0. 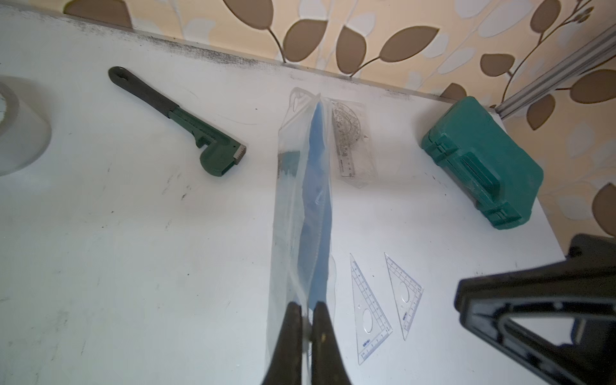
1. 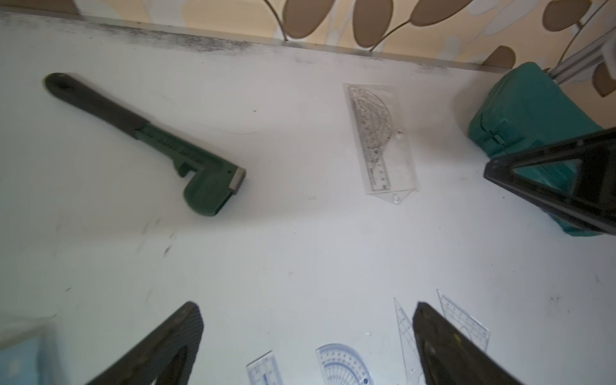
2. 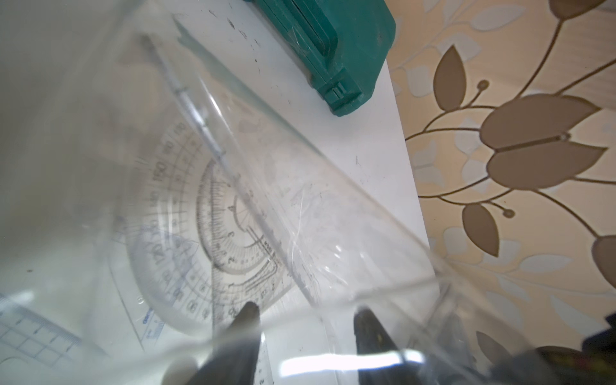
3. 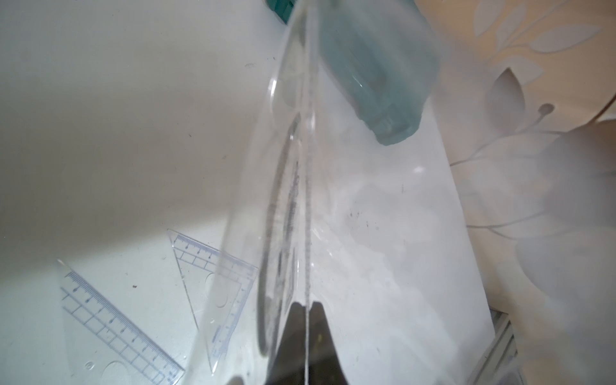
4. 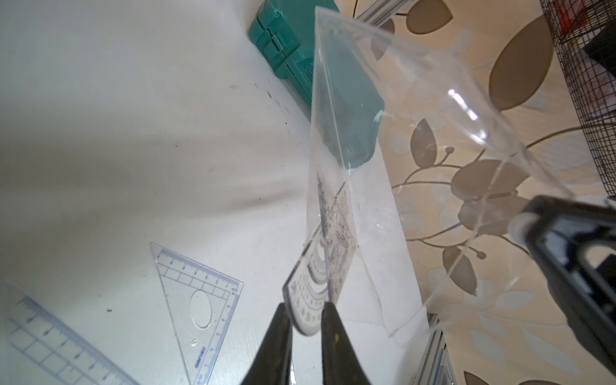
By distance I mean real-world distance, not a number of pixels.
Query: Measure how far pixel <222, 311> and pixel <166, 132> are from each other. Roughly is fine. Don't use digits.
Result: fifteen centimetres
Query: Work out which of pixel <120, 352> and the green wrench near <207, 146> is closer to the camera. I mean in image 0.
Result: pixel <120, 352>
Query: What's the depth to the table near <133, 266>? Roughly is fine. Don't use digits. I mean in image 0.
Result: twenty-five centimetres
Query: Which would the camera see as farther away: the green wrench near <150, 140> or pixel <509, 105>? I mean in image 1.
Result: pixel <509, 105>
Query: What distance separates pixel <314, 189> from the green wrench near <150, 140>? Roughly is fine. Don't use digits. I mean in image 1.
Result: nineteen centimetres
